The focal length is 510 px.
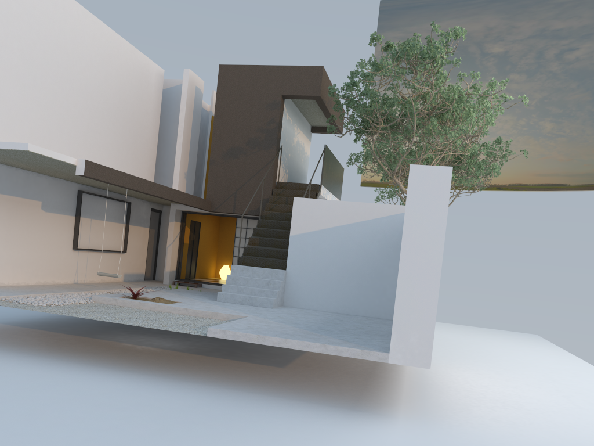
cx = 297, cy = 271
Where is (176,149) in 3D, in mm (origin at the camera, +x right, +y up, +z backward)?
(-3239, 3277, -13781)

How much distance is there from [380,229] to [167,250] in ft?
20.9

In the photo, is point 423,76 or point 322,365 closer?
point 322,365

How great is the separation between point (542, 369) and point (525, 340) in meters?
5.15

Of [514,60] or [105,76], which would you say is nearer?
[105,76]

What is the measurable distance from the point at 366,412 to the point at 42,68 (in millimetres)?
8710

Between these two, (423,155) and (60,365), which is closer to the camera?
(60,365)

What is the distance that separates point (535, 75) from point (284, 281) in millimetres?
16920

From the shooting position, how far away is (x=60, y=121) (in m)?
10.4

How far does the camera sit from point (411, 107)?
1065 centimetres

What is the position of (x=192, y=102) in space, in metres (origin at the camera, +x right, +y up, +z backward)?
(-2.86, 4.64, -14.08)

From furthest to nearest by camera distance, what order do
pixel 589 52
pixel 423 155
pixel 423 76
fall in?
pixel 589 52 > pixel 423 155 > pixel 423 76

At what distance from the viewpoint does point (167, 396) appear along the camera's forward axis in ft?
19.6

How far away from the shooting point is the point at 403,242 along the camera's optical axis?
6038mm

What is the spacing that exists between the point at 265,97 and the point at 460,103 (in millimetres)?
4736

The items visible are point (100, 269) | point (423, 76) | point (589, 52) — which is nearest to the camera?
point (423, 76)

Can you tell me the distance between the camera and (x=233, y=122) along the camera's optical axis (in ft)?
42.9

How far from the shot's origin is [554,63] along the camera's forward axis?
68.1 ft

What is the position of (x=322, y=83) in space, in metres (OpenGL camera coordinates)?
(0.62, 4.62, -12.59)

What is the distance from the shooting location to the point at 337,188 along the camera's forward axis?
15346 mm

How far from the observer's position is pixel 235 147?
1305 cm

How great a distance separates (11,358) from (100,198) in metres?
5.67

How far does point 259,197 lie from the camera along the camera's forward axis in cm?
1290
